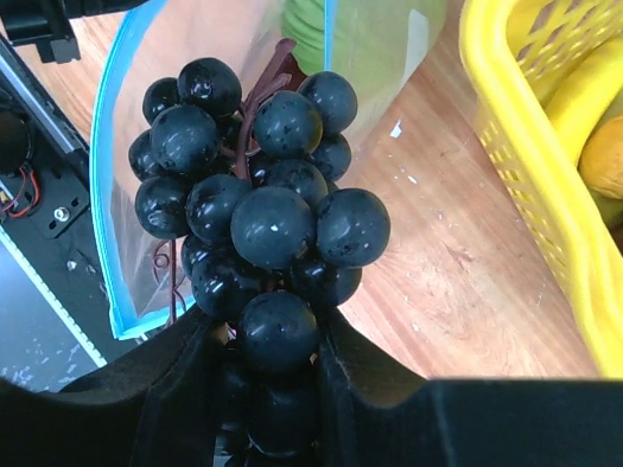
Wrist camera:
Find the distance between the banana near (595,71) and the camera. Answer in inches. Digits only. Answer: 12.6
Where along the depth axis is the surface at (452,164), counting from the camera, in inches? Digits only. Answer: 14.9
How much farther into the scene does the surface at (88,229) lie than the surface at (601,209), in inches? Digits only. Answer: 3.5
Measure the surface at (601,209) to the banana near (595,71), straight line. Answer in inches. Digits only. Answer: 3.8
the camera and the surface at (420,317) more than 40 in apart? Answer: no
